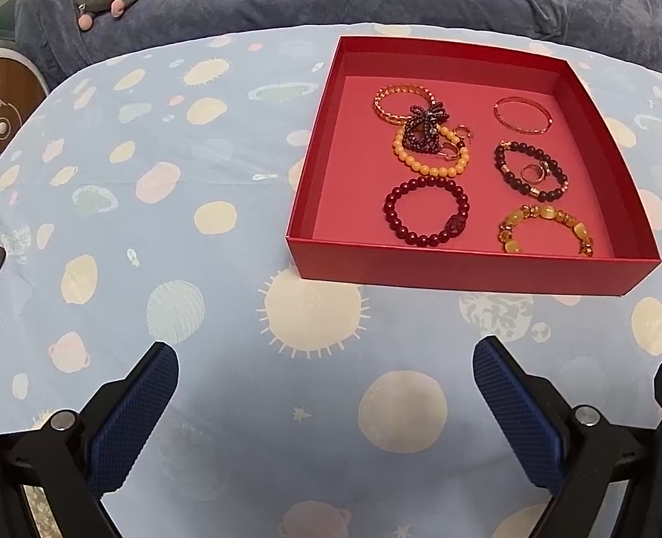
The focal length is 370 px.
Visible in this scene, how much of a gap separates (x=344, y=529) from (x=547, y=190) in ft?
0.92

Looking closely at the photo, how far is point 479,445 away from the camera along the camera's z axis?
17.7cm

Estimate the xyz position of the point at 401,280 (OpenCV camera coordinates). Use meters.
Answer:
(0.043, 0.008, 0.221)

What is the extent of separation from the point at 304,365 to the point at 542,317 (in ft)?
0.51

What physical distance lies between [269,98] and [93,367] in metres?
0.30

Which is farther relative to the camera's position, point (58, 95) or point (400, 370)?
point (58, 95)

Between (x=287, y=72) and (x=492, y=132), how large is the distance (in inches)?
9.14

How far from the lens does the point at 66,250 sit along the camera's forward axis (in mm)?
269

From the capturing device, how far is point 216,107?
1.130 ft

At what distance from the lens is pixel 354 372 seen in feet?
0.68

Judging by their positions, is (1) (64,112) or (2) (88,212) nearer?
(2) (88,212)

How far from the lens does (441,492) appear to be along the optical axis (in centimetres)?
16.7

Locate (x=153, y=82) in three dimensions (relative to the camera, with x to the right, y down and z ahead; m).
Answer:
(-0.235, -0.242, 0.394)

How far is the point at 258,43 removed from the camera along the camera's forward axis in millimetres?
411

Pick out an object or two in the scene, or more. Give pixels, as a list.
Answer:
- orange bead bracelet (432,158)

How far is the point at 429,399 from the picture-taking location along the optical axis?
195 mm

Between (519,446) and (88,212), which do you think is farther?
(88,212)

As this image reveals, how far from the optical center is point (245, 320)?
8.95 inches
